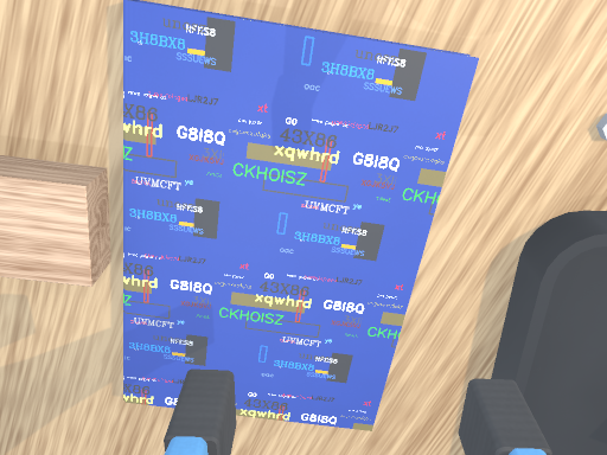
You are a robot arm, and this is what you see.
the book near (276, 206)–the block near (53, 220) distance:
86 mm
depth reading for the book near (276, 206):
200 mm
the block near (53, 220) camera distance:
191 mm
the point at (356, 12) depth estimate:
180 mm
the point at (250, 145) depth estimate:
189 mm
the point at (49, 186) depth estimate:
185 mm
